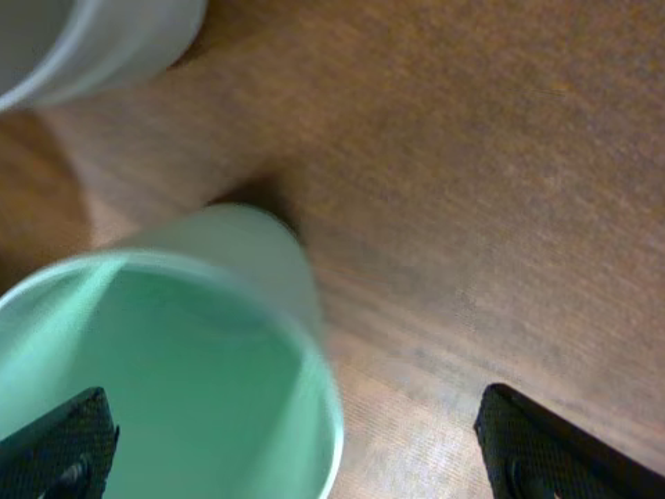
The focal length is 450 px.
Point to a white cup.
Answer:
(9,56)

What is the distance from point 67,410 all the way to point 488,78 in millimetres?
145

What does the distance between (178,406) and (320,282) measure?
0.213 feet

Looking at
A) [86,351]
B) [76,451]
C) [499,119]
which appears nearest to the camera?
[76,451]

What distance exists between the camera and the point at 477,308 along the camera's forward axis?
0.557ft

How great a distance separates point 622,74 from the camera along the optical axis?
145 millimetres

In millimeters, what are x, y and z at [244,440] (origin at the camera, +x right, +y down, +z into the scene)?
(-25, 55, 127)

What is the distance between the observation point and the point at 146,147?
0.503 ft

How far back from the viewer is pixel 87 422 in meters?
0.08

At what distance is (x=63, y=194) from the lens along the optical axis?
15.9 centimetres

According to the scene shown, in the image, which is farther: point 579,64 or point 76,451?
point 579,64

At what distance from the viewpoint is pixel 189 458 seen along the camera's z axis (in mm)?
126

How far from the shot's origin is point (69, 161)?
155mm

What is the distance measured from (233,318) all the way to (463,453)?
111 millimetres

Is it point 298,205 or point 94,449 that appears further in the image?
point 298,205

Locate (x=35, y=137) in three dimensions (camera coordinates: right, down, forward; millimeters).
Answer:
(-106, -40, 153)

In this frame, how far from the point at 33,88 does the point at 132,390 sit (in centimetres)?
10.1

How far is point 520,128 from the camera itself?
0.15 meters
